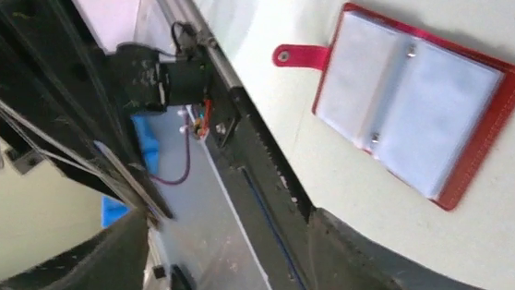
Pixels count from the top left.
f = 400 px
Does the width of the card holder at column 417, row 97 exceed 7 inches?
no
At what distance from the camera does the card holder at column 417, row 97 appear (inches)? Just the number.
11.0
